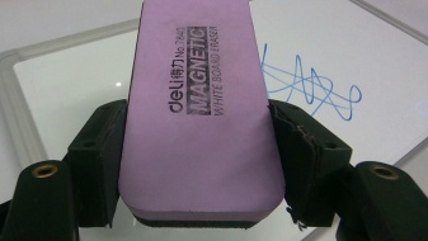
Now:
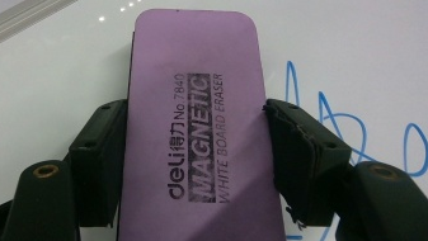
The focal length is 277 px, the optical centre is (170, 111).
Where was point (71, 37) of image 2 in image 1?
hidden
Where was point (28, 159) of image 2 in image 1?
hidden
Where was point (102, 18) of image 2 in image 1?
hidden
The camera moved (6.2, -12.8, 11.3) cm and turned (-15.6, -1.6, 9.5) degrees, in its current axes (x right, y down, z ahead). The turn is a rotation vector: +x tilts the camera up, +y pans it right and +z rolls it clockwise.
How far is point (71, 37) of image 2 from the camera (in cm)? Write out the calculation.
Match in image 1: hidden, so can't triangulate
Depth: about 14.7 cm
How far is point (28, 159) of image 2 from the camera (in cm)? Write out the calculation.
Match in image 1: hidden, so can't triangulate
Depth: about 12.1 cm
